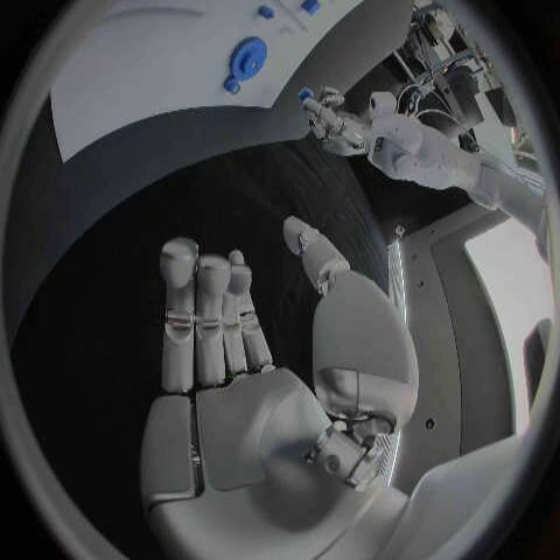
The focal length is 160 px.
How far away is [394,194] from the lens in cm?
205.3

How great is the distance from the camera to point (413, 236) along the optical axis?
7.143ft

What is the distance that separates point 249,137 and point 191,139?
18.1 centimetres

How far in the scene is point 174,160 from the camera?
0.21 meters

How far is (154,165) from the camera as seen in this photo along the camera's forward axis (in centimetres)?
18.1

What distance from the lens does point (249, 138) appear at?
1.125ft

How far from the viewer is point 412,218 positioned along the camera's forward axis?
209.8cm

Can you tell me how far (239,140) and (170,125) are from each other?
20.5cm

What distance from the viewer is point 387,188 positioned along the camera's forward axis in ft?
6.77

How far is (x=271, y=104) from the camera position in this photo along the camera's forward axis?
274 mm

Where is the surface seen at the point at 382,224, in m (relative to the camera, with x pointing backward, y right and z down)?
(-2.440, 1.960, -0.799)

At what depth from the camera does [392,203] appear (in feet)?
7.07

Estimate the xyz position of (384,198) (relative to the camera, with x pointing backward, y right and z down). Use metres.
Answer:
(-2.187, 1.868, -1.097)

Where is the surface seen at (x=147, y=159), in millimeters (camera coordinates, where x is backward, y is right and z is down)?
(-161, -189, -142)
